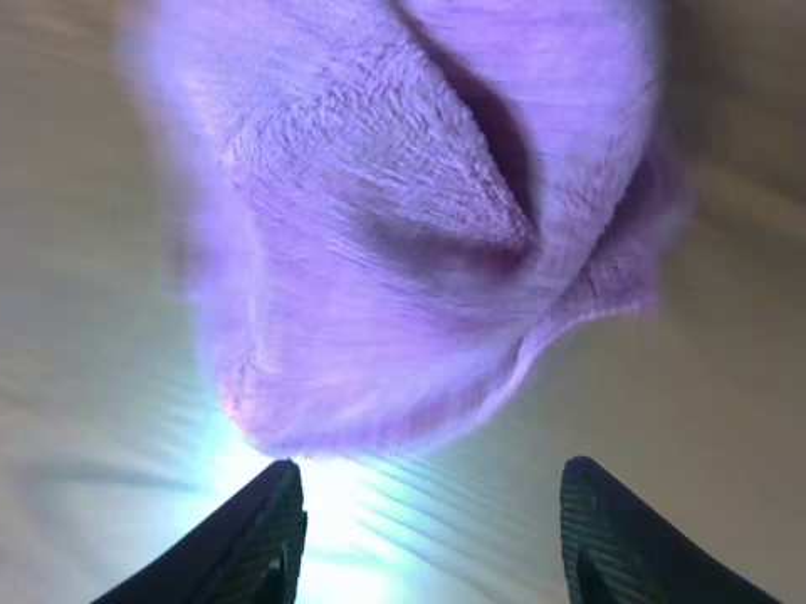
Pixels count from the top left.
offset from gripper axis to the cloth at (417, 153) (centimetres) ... 0 to the left and 3 up
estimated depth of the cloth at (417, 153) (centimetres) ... 21
